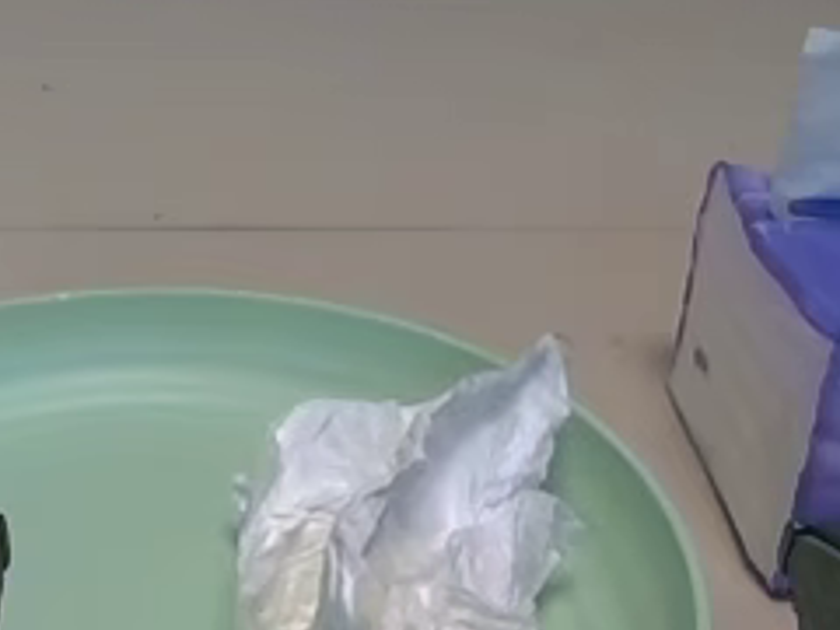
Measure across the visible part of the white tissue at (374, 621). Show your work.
Real span ≈ 4.3 cm
Edge pixels: (243, 621), (533, 621)
Apparent span = 533 − 243 = 290 px
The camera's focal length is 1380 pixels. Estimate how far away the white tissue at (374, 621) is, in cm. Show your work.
Distance from the camera = focal length × real span / apparent span = 1380 × 4.3 / 290 = 20.5 cm
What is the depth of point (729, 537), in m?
0.28
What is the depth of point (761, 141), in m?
0.52
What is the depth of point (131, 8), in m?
0.70
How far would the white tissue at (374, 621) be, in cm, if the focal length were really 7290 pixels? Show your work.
Distance from the camera = focal length × real span / apparent span = 7290 × 4.3 / 290 = 108.1 cm
